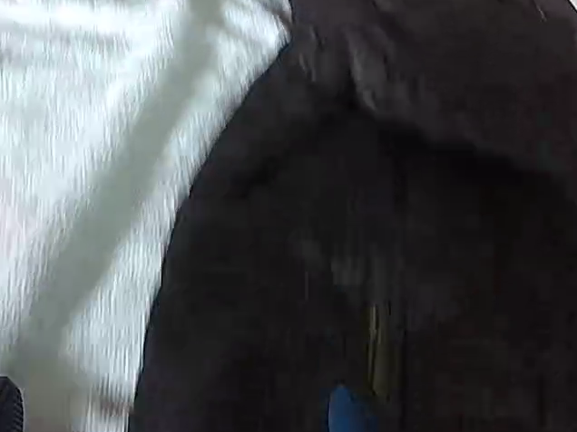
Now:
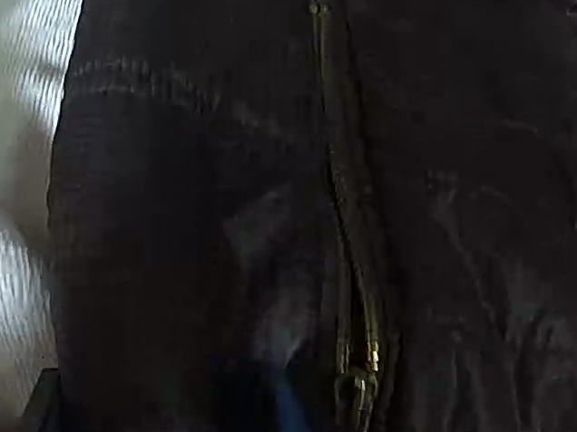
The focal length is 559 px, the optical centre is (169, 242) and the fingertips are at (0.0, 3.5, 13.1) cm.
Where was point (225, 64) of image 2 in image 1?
[276, 423]
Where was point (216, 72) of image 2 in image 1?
out of view
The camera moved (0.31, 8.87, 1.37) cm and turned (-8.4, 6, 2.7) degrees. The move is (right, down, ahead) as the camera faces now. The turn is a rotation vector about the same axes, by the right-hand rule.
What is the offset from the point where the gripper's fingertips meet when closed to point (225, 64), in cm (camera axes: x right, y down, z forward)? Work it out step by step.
Match in image 1: (276, 423)
Lens distortion: too large to triangulate
Depth ≈ 13.9 cm
Right of the camera ≈ 1.4 cm
Down from the camera ≈ -4.6 cm
Offset = (right, down, depth) − fingertips = (1.4, -4.6, 13.9) − (0.0, 3.5, 13.1) = (1.4, -8.1, 0.8) cm
Is that point where the fingertips would close? no
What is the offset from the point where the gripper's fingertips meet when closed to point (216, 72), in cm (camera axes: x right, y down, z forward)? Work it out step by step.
Match in image 1: out of view, so can't triangulate
Depth ≈ 13.7 cm
Right of the camera = (x − centre x) × depth ÷ focal length = (216 − 169) × 13.7 ÷ 559 = 1.2 cm
Down from the camera = (y − centre y) × depth ÷ focal length = (72 − 242) × 13.7 ÷ 559 = -4.2 cm
Offset = (right, down, depth) − fingertips = (1.2, -4.2, 13.7) − (0.0, 3.5, 13.1) = (1.2, -7.7, 0.6) cm
Is that point where the fingertips would close? no
